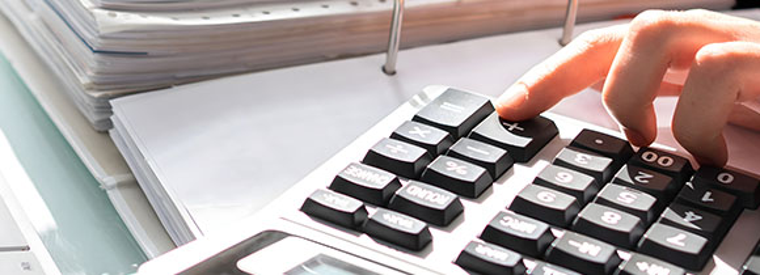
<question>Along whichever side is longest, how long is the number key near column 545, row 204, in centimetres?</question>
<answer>I'd guess 1.7 cm.</answer>
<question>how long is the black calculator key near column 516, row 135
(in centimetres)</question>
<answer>Best guess, 2.4 cm.</answer>
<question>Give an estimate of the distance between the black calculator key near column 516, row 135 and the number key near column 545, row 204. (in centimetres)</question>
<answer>It comes to 4.2 cm.</answer>
